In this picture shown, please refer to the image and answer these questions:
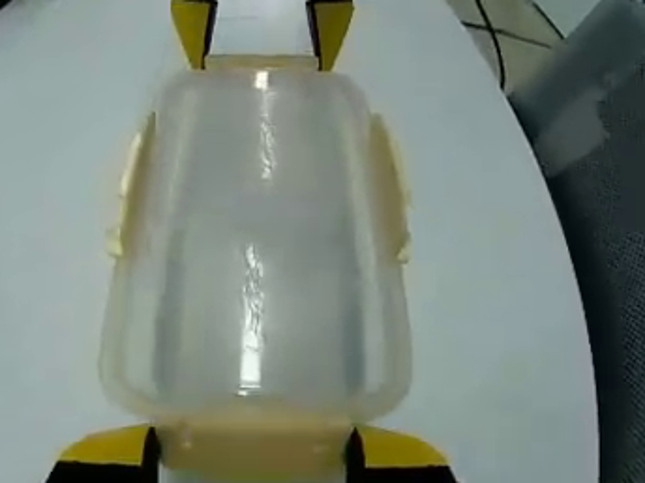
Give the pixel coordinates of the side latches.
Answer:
(132, 180)

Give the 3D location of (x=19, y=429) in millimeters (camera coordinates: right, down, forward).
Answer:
(-167, 110, 158)

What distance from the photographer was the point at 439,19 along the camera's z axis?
1.301 feet

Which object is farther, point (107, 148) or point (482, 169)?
point (482, 169)

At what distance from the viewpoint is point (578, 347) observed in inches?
9.00

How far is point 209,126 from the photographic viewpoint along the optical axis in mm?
189

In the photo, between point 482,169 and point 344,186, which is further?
point 482,169

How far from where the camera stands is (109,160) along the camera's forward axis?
0.822 ft

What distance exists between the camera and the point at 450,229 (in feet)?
0.840

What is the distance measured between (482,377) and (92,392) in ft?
0.727

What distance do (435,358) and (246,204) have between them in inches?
5.32

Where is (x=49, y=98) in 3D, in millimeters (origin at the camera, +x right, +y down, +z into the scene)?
(-238, -132, 277)

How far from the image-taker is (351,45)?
1.121 ft

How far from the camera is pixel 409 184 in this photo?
0.269m

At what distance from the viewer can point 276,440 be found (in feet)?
0.362

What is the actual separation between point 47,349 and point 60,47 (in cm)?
32.2

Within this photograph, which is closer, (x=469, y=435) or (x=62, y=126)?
(x=469, y=435)

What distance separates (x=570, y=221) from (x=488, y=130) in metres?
0.108
